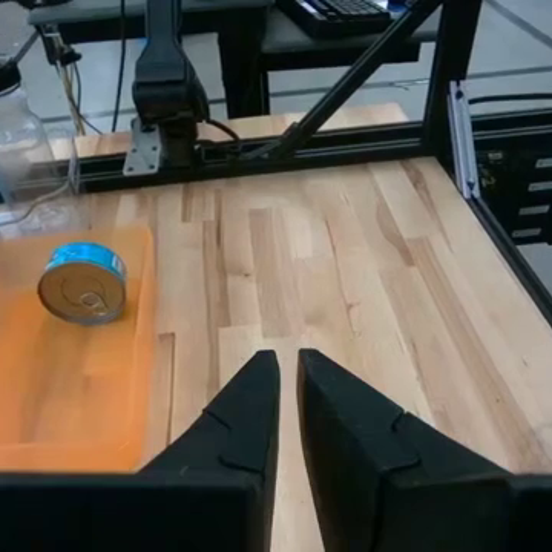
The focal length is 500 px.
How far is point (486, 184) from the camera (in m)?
0.737
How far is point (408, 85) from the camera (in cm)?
236.4
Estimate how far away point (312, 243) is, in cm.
59.1
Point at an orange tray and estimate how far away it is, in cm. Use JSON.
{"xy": [26, 400], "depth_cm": 45.9}
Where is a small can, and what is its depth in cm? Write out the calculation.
Pixel: (83, 278)
Opposite edges: (39, 283), (124, 283)
Size in the image = 124 − 39 = 85 px
Actual size ≈ 8.2 cm
Depth = focal length × actual size ÷ size in the image = 500 × 8.2 ÷ 85 = 48.2 cm
